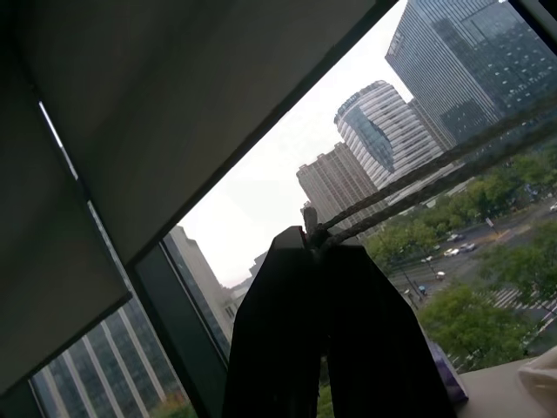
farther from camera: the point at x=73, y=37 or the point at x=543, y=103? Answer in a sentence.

The point at x=73, y=37 is the farther one.

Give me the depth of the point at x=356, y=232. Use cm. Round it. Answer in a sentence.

The point at x=356, y=232 sits about 9 cm away.

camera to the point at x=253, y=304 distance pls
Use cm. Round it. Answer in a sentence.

I'd estimate 7 cm.

